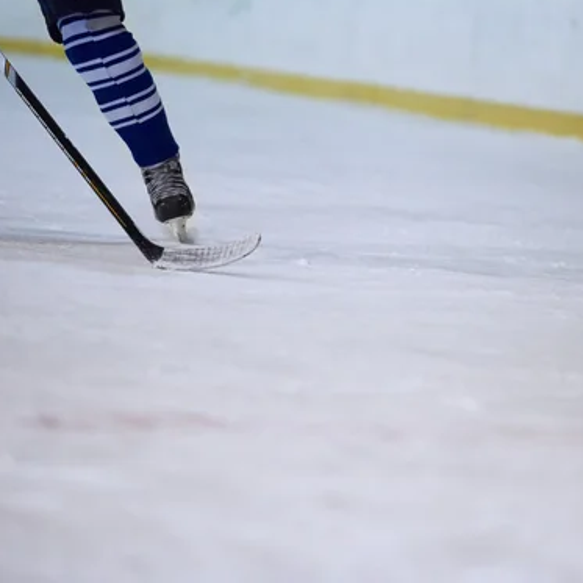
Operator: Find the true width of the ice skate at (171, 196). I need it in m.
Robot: 0.10
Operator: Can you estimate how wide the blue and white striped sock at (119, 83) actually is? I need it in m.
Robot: 0.14
